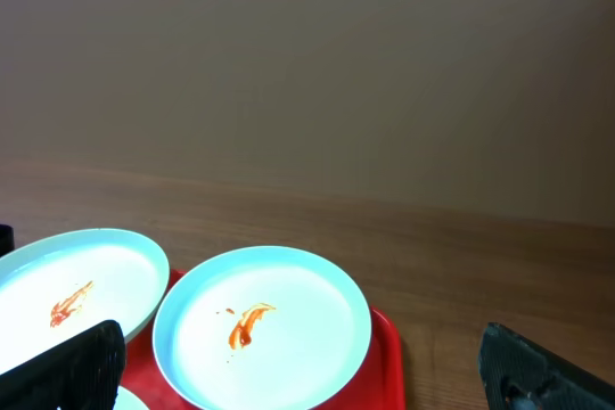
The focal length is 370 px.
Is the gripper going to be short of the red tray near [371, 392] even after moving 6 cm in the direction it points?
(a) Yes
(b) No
a
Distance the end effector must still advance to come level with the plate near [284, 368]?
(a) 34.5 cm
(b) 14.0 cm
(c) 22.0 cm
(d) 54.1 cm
b
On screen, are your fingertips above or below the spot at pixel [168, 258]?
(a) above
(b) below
b
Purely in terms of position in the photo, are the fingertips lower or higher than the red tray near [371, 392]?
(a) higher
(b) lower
a
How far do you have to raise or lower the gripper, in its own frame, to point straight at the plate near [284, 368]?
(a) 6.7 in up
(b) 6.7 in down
b
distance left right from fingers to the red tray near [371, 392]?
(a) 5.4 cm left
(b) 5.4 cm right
b
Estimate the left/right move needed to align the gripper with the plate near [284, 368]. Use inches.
0.6 in left
